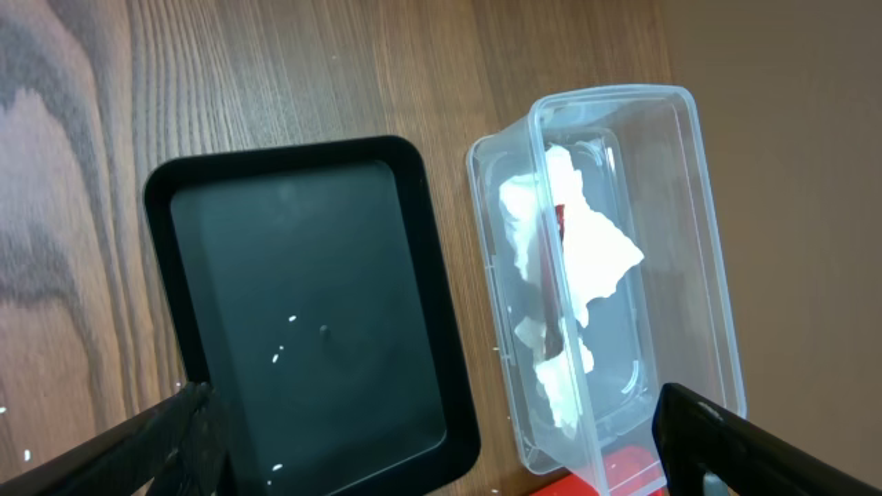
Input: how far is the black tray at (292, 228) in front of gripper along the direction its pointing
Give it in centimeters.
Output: 24.0 centimeters.
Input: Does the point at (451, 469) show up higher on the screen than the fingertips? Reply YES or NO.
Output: NO.
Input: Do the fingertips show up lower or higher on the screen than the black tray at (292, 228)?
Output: Lower.
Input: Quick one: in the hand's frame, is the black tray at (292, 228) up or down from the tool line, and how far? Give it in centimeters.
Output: Down: 6.3 centimeters.
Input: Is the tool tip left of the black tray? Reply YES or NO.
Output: NO.
